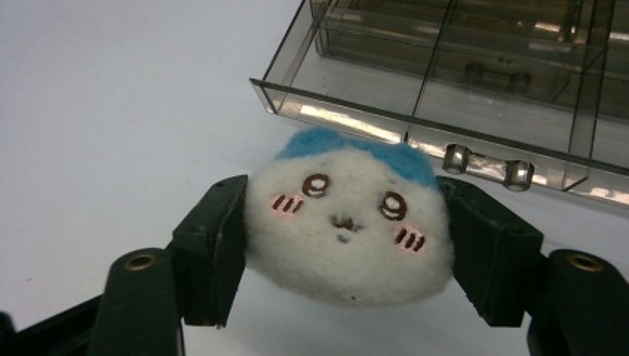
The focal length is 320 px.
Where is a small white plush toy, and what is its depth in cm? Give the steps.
Position in the image: (350, 245)
Endpoints: (247, 199), (448, 239)
Size in the image = √((448 − 247)² + (239 − 199)²) = 205 px
Real size ≈ 4.9 cm
Depth = focal length × real size ÷ size in the image = 320 × 4.9 ÷ 205 = 7.6 cm
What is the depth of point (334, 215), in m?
0.071
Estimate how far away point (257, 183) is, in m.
0.082
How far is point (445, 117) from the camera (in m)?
0.201
